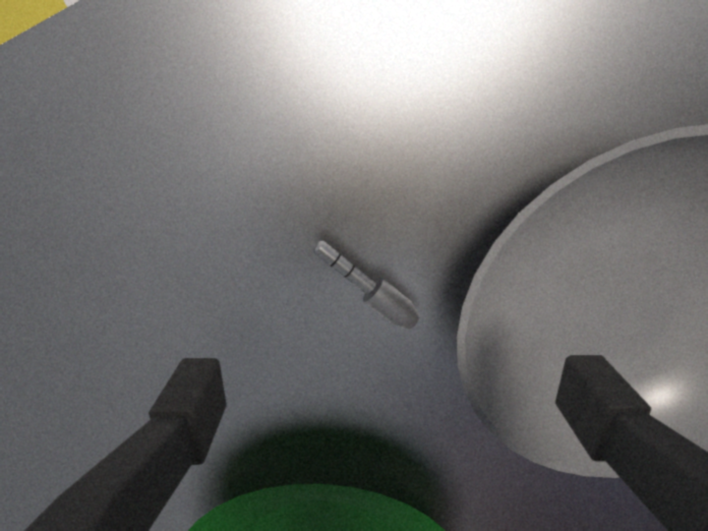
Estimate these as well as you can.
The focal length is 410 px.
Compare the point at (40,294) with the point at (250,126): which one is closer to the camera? Of the point at (40,294) and the point at (250,126), the lower depth value goes to the point at (250,126).
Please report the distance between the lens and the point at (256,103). Along the camera's viewing axis, the point at (256,103) is 14.9 cm out.
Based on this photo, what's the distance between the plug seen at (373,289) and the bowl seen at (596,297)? The straight-line distance between the plug seen at (373,289) and the bowl seen at (596,297) is 9.5 cm.
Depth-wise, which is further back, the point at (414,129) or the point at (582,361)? Seen from the camera, of the point at (414,129) and the point at (582,361) the further one is the point at (414,129).
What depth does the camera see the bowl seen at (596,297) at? The z-distance from the camera to the bowl seen at (596,297) is 17.3 cm.
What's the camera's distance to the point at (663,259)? From the look of it, the point at (663,259) is 16.6 cm from the camera.
